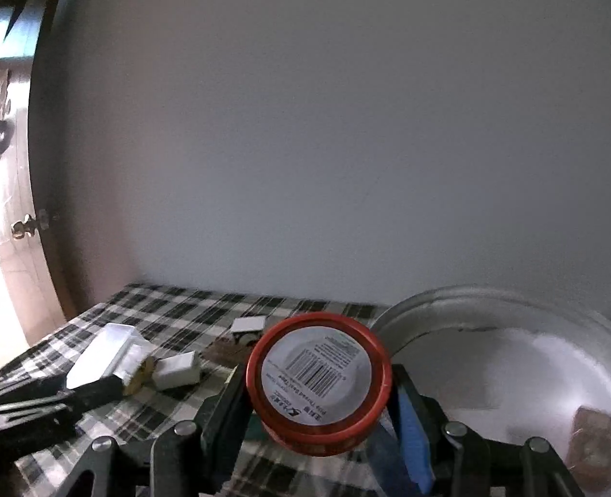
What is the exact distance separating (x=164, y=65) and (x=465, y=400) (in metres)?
0.647

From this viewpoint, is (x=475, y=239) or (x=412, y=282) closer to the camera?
(x=475, y=239)

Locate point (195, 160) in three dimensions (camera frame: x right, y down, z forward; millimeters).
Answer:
(-181, -149, 455)

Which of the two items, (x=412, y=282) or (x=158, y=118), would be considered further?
(x=158, y=118)

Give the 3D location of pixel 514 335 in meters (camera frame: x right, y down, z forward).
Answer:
(0.238, 0.090, 0.266)

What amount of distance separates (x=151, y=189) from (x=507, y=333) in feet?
2.011

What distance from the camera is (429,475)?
0.054 m

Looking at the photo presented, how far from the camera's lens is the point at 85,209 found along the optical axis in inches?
24.46

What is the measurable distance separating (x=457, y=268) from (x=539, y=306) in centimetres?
12.3

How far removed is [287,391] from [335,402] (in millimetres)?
17

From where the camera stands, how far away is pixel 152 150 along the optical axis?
48.5cm

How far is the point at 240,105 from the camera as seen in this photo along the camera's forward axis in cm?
39.8

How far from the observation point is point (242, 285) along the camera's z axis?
1.590ft

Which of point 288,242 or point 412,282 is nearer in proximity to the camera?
point 412,282

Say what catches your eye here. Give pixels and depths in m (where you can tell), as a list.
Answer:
- knob [33, 224]
- white block [178, 369]: 0.257 m
- white cube [249, 324]: 0.322 m
- red round tub [319, 382]: 0.094 m
- small brown block [593, 437]

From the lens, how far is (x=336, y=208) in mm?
391

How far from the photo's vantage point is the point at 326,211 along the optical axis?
39.8cm

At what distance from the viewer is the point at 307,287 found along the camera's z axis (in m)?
0.441
